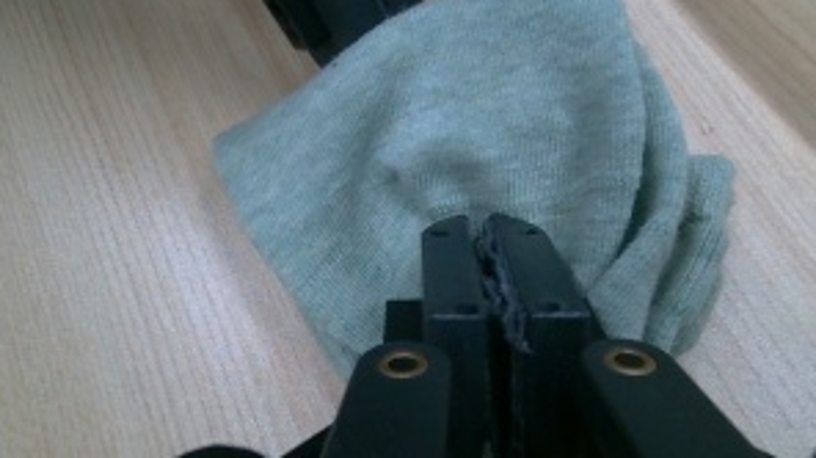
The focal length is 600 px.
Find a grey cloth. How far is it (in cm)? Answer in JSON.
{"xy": [489, 108], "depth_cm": 9.3}
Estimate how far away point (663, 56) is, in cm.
13.6
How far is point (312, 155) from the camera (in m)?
0.096
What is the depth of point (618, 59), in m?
0.089
